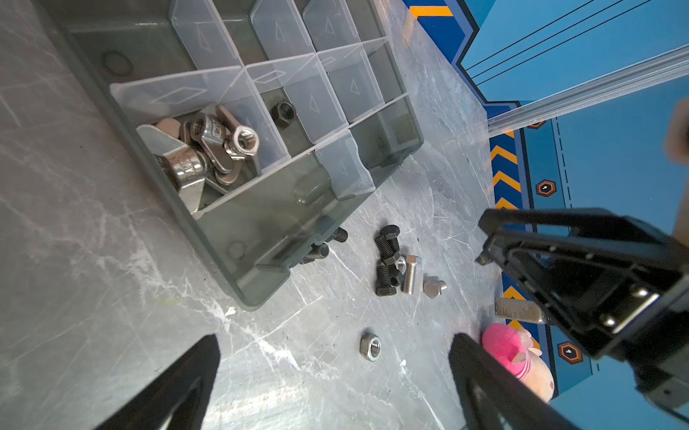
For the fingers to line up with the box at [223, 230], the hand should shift 8.6 cm to the left.
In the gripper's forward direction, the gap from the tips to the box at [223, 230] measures 10.3 cm.
